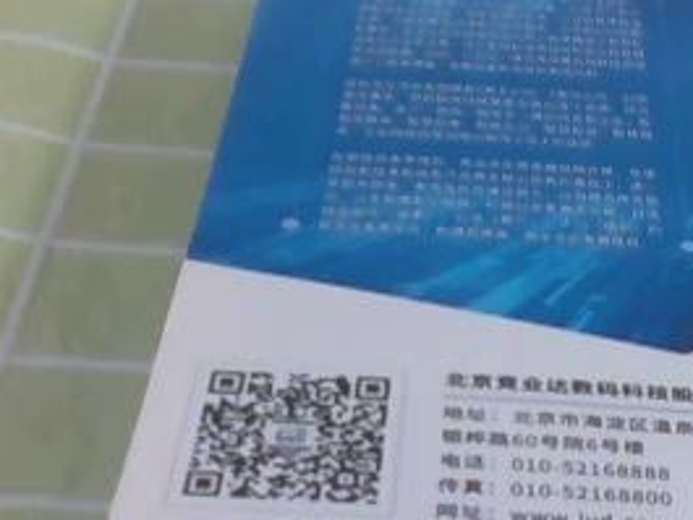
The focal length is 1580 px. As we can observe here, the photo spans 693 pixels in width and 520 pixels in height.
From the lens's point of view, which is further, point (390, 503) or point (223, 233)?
point (223, 233)

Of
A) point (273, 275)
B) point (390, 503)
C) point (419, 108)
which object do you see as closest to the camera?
point (390, 503)

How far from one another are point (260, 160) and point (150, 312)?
0.07m

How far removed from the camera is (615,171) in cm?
28.0

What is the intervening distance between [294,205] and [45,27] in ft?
0.58

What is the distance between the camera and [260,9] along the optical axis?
1.066 feet

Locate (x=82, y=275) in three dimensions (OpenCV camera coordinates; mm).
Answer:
(-56, 4, 345)

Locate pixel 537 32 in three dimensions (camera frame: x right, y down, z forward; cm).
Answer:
(3.8, -4.5, 31.8)

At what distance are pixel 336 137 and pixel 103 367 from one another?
72 mm

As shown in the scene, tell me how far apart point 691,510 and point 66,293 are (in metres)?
0.17

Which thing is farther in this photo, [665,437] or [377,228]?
[377,228]

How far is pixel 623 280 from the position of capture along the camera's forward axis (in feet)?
0.84

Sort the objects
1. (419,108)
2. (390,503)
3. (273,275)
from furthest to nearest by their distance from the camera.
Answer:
(419,108), (273,275), (390,503)

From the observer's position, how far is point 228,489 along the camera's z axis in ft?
0.72

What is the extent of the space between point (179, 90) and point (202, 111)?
0.037 ft

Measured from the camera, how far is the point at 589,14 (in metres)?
0.33

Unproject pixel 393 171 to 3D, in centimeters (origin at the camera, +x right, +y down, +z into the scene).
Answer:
(0.8, -1.5, 28.0)

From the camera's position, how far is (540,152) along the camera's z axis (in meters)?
0.28

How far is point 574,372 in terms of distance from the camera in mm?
238

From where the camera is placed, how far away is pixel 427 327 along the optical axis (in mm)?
246

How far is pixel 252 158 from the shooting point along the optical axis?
282 millimetres

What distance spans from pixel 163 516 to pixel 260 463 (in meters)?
0.02

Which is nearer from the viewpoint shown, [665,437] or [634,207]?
[665,437]
